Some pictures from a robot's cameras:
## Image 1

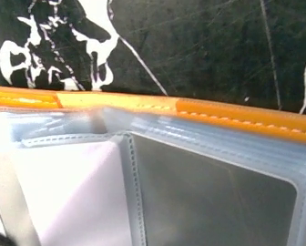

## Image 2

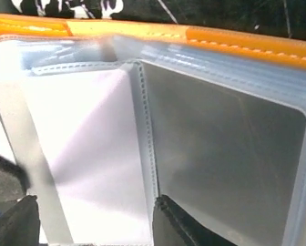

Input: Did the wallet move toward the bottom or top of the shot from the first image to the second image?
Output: Top
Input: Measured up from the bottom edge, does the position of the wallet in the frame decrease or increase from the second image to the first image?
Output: Decrease
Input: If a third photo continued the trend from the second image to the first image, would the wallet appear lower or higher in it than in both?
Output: Lower
